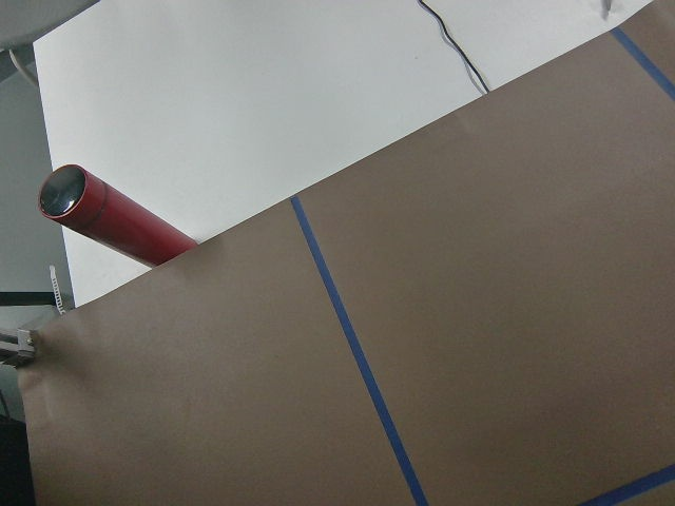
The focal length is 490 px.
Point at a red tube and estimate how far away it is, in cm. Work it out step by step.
Position in the image: (110, 221)
Edges: (101, 242), (129, 198)
Span in pixels = √((129 - 101)² + (242 - 198)²) = 52 px
Real span ≈ 6.0 cm
Distance from the camera = focal length × real span / span in pixels = 490 × 6.0 / 52 = 56.5 cm
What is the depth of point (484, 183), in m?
0.52
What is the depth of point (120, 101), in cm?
86.1
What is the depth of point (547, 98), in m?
0.53
